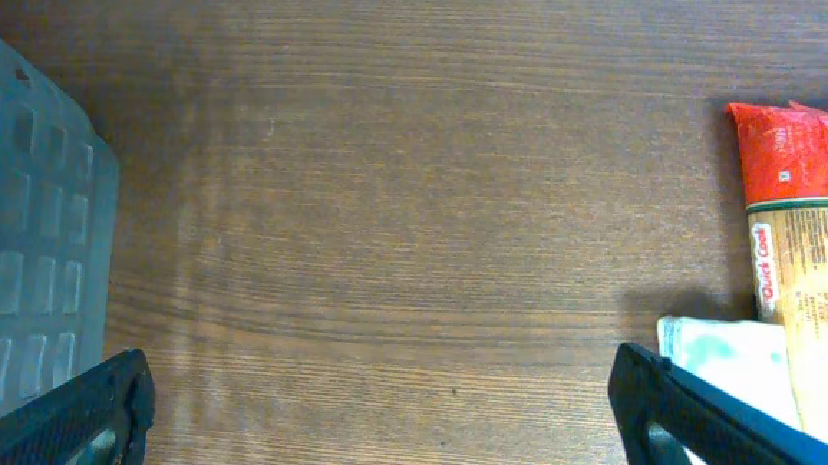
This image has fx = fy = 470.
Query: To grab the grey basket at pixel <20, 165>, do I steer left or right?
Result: Left.
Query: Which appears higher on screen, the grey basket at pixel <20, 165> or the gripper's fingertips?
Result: The grey basket at pixel <20, 165>.
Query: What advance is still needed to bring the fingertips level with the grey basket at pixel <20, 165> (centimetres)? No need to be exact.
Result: Around 13 centimetres.
